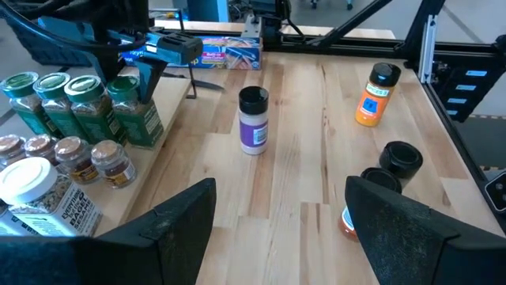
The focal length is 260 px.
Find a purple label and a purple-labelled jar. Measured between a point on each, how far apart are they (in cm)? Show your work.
Purple label: pixel (254, 133), depth ~ 41.0 cm
Purple-labelled jar: pixel (254, 95), depth ~ 37.9 cm
Difference across the image ~ 5.5 cm
Depth difference = 41.0 - 37.9 = 3.1 cm
Straight-line distance = sqrt(difference across the image**2 + depth difference**2) = sqrt(5.5**2 + 3.1**2) = 6.3 cm
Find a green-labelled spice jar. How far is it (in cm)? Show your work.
Position in the image: (137, 115)
Edge pixels: (117, 77), (154, 145)
Span in the image = sqrt((154 - 117)**2 + (145 - 77)**2) = 77 px
Actual span ~ 10.9 cm
Depth = focal length * actual span / span in the image = 260 * 10.9 / 77 = 36.8 cm
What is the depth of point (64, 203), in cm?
25.1
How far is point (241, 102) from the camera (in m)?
0.379
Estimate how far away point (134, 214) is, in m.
0.368
